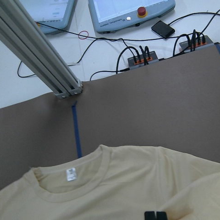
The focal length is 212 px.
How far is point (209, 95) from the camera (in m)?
0.495
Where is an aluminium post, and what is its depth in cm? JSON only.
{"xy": [40, 55], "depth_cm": 41.6}
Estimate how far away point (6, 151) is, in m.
0.520
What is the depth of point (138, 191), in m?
0.430
